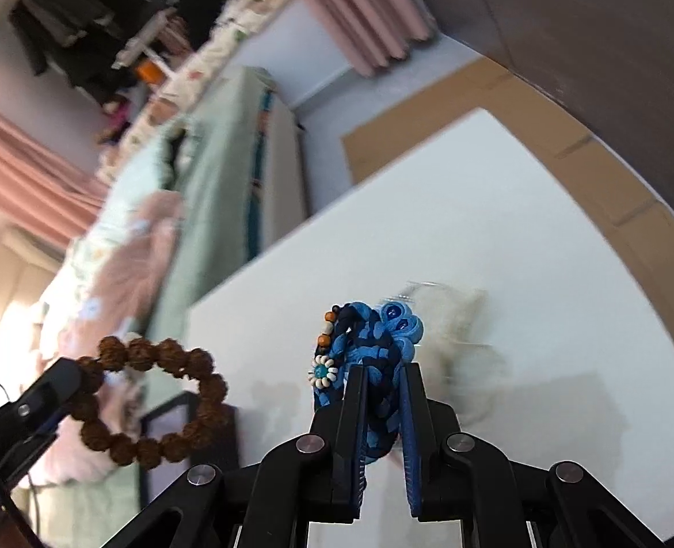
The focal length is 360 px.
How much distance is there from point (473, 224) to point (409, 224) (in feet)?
0.191

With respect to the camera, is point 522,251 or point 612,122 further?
point 612,122

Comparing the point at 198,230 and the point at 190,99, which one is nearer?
the point at 198,230

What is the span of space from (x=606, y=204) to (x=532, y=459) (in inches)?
26.60

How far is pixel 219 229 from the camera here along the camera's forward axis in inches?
25.67

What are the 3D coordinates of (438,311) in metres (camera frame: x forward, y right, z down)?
(0.231, 0.068, 0.025)

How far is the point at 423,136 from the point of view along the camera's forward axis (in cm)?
105.7

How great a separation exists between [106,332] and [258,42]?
145.7cm

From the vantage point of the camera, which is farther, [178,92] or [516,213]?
[178,92]

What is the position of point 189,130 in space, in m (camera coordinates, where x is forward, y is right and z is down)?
(0.975, -0.470, -0.441)

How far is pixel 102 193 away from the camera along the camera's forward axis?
1739 mm

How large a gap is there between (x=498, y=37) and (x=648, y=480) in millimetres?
1188

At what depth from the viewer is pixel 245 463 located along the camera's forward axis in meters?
0.273

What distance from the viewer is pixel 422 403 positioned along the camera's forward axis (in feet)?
0.300

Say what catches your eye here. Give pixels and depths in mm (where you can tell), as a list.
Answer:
- pale pouch (456,326): 218 mm
- blue braided bracelet (369,349)

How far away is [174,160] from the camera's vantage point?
0.918 m

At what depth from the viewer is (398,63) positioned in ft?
4.796

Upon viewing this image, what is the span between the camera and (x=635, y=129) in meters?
0.473
